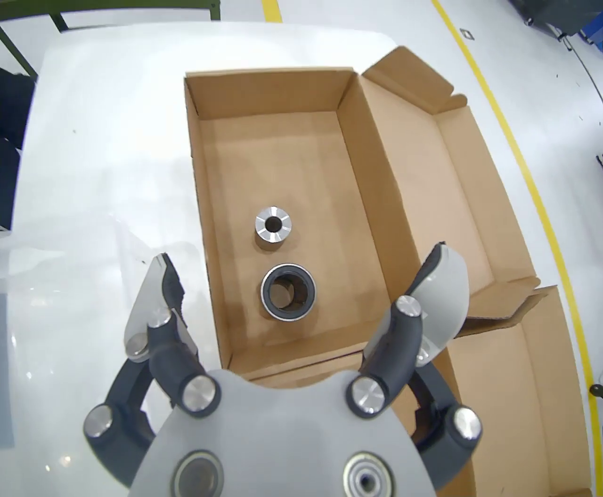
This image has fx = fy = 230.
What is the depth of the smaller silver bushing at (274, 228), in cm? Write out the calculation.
Actual size ≈ 3.7 cm
Endpoints: (255, 228), (291, 228)
Size in pixels = 291 − 255 = 36 px
Distance from the camera = focal length × actual size / size in pixels = 230 × 3.7 / 36 = 23.6 cm
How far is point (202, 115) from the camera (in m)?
0.293
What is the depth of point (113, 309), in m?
0.239
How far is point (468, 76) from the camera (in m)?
1.363
